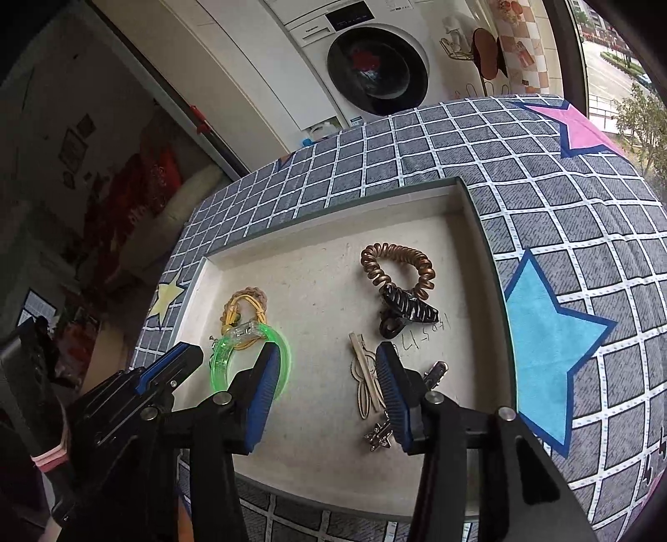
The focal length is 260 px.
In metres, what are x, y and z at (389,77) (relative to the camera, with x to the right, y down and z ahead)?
(0.280, -0.926, 0.846)

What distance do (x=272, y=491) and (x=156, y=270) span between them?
1.605 metres

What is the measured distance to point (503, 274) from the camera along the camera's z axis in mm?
143

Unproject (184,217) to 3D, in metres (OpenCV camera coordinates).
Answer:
(-0.645, -0.306, 1.003)

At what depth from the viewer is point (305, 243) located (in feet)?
0.802

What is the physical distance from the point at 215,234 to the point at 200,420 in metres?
0.382

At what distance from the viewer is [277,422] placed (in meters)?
0.164

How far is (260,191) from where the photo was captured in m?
0.391

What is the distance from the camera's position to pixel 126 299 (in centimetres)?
208.9

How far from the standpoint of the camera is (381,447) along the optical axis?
0.124 m

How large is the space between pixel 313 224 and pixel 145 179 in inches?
75.80

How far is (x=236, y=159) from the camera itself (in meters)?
1.054

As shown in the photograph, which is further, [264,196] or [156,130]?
[156,130]

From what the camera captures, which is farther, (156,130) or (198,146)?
(156,130)

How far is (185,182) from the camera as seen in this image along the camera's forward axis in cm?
108.3

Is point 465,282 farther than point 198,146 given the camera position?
No

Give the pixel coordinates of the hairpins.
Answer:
(367, 383)

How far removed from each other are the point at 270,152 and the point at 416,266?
1.140 meters
